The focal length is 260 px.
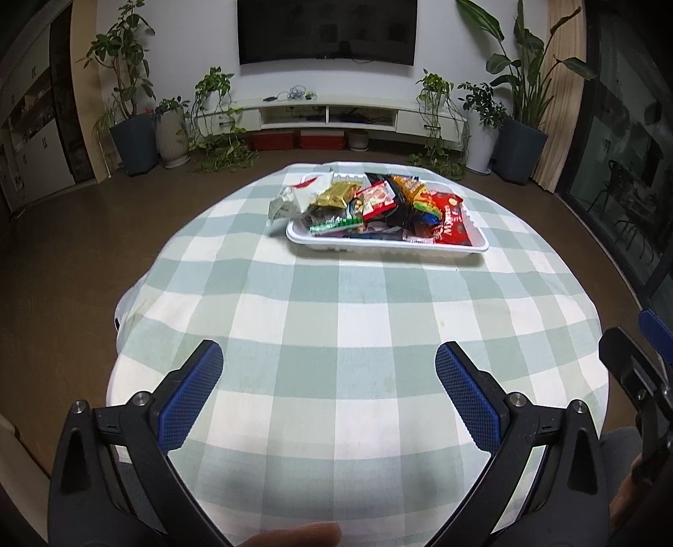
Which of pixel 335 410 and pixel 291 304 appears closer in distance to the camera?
pixel 335 410

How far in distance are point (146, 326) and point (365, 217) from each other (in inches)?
12.06

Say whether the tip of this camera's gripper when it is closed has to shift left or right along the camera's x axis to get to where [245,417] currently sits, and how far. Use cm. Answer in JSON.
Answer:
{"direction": "left", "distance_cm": 7.2}

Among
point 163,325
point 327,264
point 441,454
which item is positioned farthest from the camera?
point 327,264

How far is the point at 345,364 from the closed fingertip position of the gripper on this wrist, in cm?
10.8

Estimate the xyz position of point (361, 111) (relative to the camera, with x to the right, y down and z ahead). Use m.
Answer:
(0.263, -1.336, 1.876)

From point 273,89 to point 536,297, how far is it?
2.28 m

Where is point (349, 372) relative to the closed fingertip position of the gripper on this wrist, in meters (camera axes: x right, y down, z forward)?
(0.018, 0.055, 0.089)

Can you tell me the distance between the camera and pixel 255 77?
1655mm

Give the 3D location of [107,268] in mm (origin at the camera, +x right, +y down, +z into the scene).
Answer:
(-1230, -13, 1046)

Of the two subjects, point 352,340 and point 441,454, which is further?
point 352,340

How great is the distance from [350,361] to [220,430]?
134mm

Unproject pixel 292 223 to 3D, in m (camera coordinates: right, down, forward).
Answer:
(-0.048, -0.062, 0.337)

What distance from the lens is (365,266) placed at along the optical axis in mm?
320

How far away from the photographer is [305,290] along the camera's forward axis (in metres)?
0.29

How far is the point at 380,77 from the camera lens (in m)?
1.67

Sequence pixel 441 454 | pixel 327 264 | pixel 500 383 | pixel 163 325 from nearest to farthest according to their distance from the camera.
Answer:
pixel 441 454
pixel 500 383
pixel 163 325
pixel 327 264

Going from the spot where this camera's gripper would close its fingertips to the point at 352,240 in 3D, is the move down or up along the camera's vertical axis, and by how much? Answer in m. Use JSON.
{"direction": "up", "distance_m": 0.072}

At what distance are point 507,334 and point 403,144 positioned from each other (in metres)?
2.23

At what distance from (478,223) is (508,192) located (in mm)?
1888

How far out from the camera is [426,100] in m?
1.62

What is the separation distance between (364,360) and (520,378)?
17.1 centimetres

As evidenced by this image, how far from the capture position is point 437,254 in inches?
13.02

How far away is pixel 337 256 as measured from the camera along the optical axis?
1.102ft

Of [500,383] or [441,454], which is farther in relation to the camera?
[500,383]

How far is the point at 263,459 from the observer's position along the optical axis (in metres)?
0.16

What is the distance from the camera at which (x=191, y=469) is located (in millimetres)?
145
